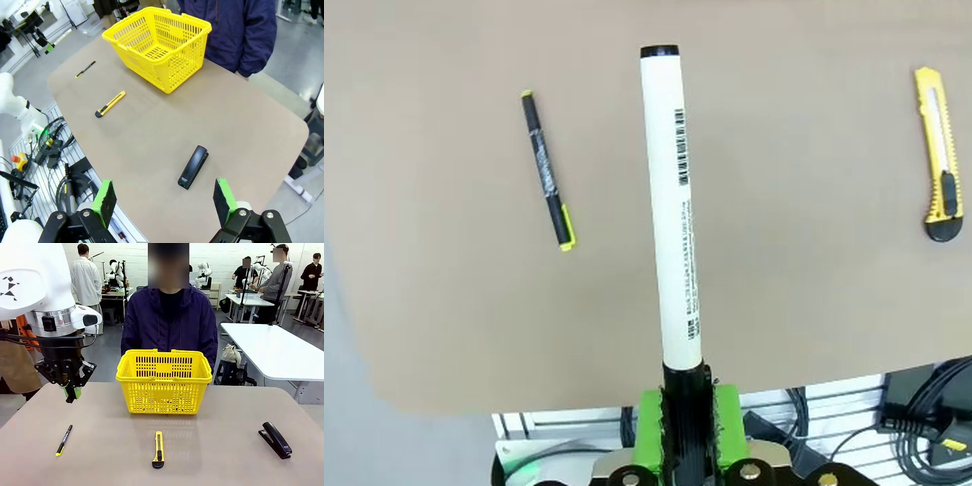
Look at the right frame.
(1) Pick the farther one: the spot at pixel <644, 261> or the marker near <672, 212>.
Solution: the spot at pixel <644, 261>
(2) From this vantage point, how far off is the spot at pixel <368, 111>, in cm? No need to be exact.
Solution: about 41 centimeters
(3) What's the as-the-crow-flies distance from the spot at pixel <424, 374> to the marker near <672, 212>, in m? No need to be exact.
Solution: about 0.43 meters
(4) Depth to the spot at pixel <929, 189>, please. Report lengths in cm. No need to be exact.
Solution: about 37 centimeters
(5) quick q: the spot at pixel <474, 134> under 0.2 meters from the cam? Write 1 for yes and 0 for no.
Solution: 0
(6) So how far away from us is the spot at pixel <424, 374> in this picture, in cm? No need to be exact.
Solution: about 45 centimeters
